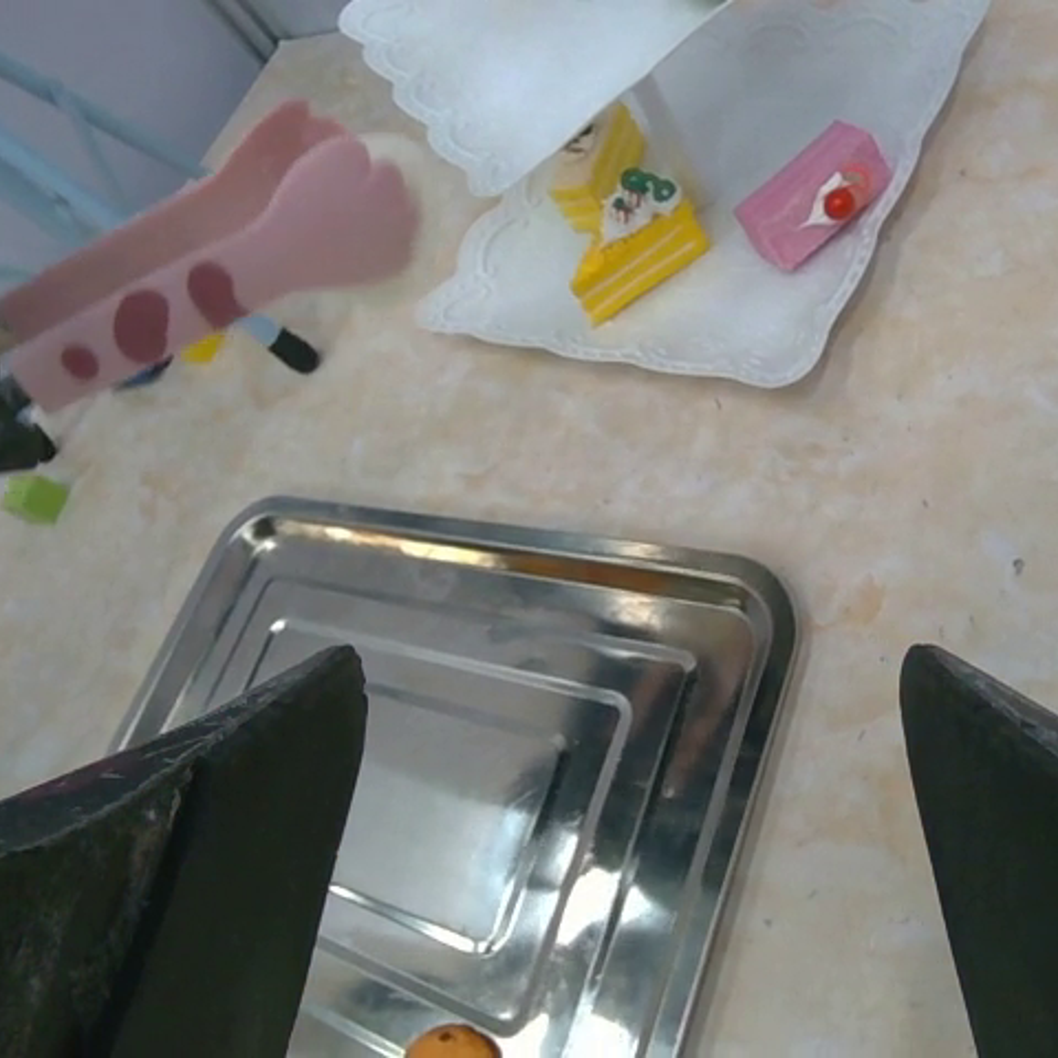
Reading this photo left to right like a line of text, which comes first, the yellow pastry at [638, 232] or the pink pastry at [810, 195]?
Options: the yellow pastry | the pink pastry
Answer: the yellow pastry
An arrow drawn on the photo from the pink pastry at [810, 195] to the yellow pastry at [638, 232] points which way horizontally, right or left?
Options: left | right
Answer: left
